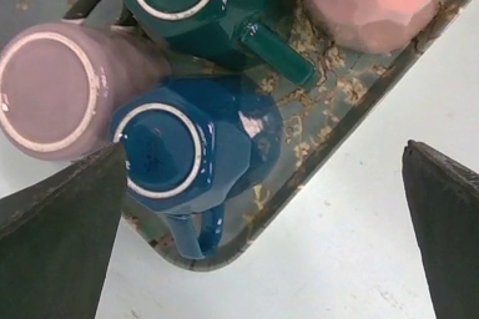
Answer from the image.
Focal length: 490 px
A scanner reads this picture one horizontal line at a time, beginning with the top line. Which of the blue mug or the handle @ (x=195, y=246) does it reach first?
The blue mug.
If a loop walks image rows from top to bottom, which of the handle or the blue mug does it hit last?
The handle.
